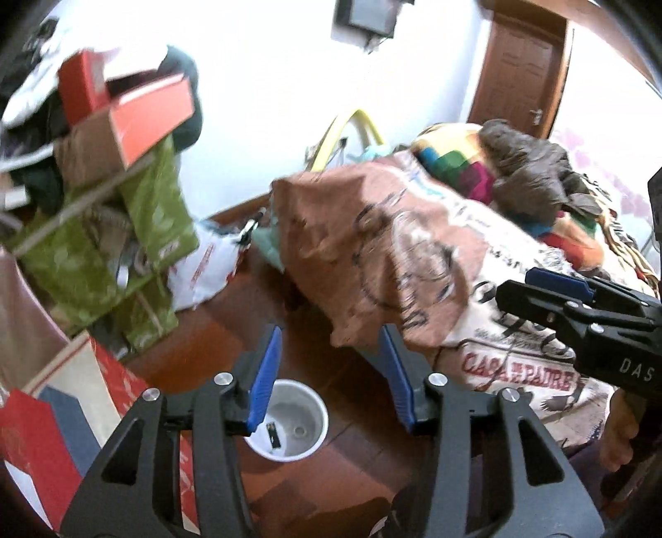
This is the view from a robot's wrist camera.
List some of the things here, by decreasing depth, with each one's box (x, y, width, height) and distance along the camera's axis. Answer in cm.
1. yellow curved tube: [310, 108, 76, 64]; 119.8 cm
2. colorful blanket: [411, 124, 84, 81]; 78.5 cm
3. white plastic bag: [168, 223, 77, 89]; 77.3 cm
4. white plastic bucket: [246, 379, 83, 83]; 58.9 cm
5. small black object: [266, 422, 15, 27]; 57.2 cm
6. brown printed blanket: [272, 151, 340, 293]; 42.2 cm

